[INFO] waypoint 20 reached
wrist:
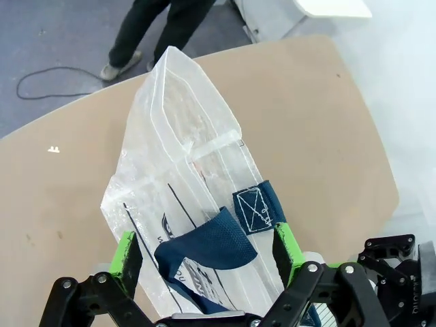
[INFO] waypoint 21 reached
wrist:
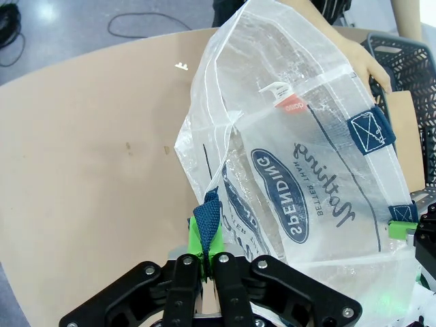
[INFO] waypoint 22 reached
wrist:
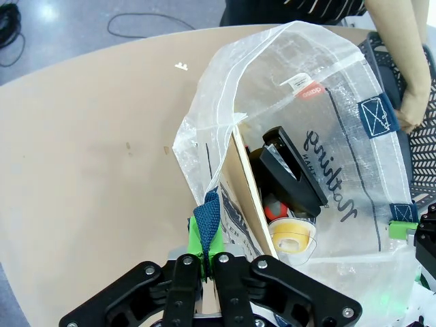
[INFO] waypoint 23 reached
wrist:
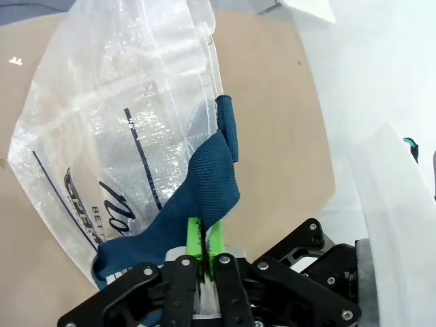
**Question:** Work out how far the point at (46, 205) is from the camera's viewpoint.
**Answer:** 10.3 inches

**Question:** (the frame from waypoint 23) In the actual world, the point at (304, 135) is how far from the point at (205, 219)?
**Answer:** 23.6 inches

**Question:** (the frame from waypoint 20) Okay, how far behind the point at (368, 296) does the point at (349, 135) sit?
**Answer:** 20.2 inches

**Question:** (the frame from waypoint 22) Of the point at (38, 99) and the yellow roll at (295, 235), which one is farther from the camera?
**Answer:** the point at (38, 99)

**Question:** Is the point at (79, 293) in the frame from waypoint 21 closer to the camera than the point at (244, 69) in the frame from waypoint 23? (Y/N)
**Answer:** Y

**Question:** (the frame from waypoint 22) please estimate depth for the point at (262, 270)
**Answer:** 3.9 inches

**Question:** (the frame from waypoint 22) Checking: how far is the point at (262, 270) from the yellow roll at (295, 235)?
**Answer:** 7.8 inches

